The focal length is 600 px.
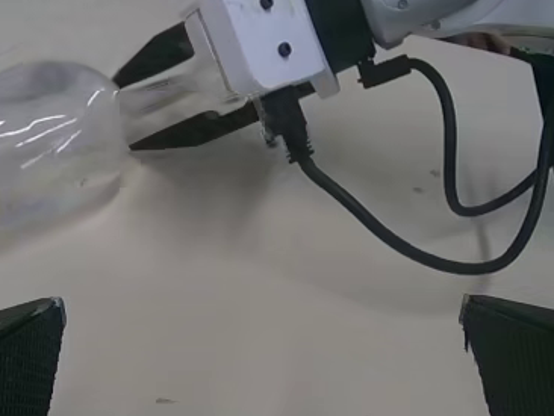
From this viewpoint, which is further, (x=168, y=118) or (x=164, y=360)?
(x=168, y=118)

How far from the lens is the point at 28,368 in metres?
0.08

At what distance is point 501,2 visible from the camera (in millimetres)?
278

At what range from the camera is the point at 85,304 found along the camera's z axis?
0.24m

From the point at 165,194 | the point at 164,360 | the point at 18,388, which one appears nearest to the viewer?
the point at 18,388

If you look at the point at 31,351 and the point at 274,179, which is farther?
the point at 274,179

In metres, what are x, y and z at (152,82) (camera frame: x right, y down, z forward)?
(-0.063, -0.063, 0.305)

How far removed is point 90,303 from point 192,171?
0.12 metres

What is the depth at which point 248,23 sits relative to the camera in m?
0.25

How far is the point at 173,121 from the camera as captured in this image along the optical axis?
320mm

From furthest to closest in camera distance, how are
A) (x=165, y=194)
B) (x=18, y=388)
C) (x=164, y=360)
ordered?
(x=165, y=194), (x=164, y=360), (x=18, y=388)

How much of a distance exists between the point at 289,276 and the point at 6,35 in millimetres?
341

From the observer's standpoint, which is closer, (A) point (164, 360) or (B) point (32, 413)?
(B) point (32, 413)

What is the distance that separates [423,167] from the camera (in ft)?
1.26

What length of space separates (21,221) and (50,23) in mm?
303

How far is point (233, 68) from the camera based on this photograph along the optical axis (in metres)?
0.25

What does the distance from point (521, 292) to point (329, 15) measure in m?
0.16

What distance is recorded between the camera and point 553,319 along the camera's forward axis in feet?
0.28

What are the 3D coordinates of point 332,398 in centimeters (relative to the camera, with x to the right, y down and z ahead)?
(2.1, 7.3, 22.6)

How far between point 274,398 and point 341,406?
0.03 m

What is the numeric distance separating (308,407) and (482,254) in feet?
0.48

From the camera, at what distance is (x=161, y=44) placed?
0.29 metres

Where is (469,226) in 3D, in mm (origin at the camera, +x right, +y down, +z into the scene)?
(106, 11, 343)
